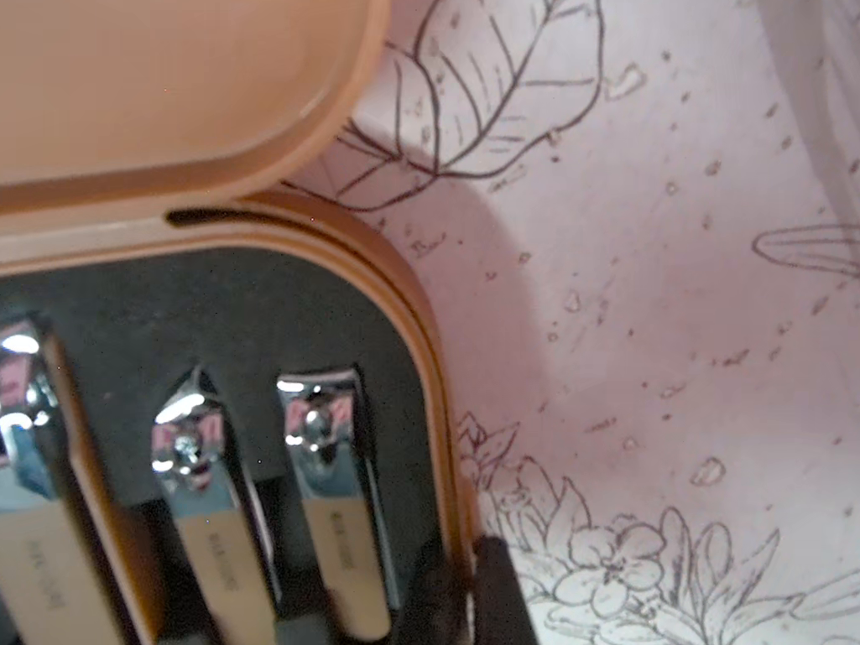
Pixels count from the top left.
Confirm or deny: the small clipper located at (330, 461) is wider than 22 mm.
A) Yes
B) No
B
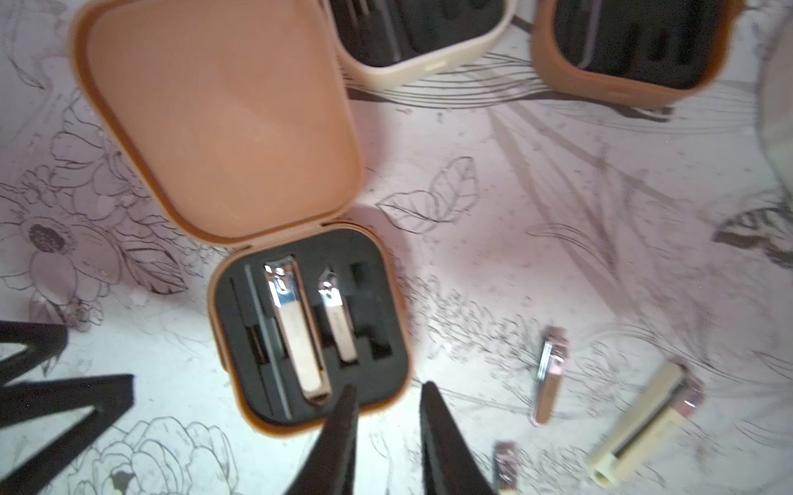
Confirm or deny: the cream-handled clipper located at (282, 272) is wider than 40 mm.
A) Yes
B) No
B
